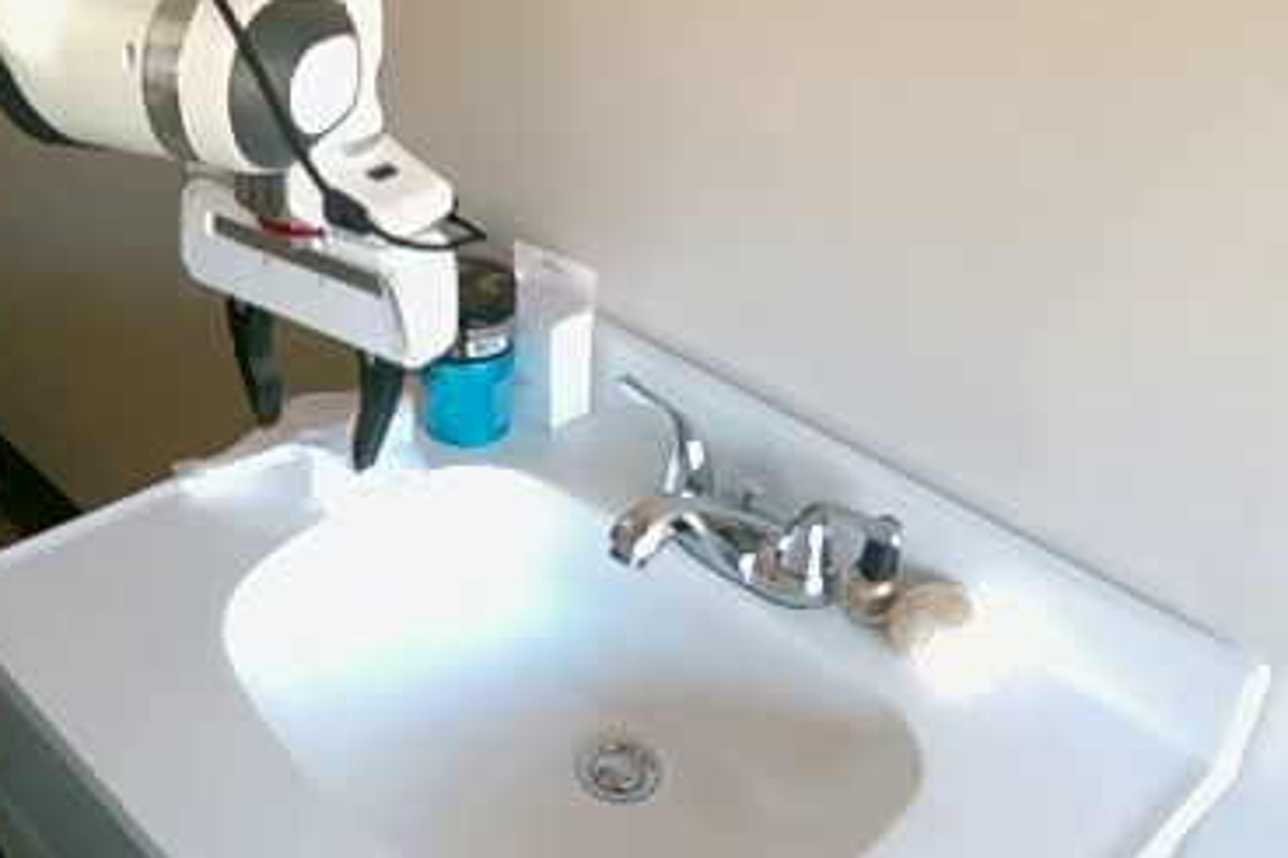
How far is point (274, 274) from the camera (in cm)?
83.7
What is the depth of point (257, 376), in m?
0.901
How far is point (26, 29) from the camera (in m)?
0.658
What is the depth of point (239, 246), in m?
0.845
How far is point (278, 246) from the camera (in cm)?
82.8
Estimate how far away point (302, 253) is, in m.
0.818
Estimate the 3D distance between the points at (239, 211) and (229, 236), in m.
0.022
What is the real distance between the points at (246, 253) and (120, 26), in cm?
20.7
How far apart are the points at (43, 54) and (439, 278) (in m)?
0.237
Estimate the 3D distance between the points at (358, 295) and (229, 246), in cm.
10.7
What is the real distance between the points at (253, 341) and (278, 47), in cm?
27.4
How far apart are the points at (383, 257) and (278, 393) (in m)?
0.190
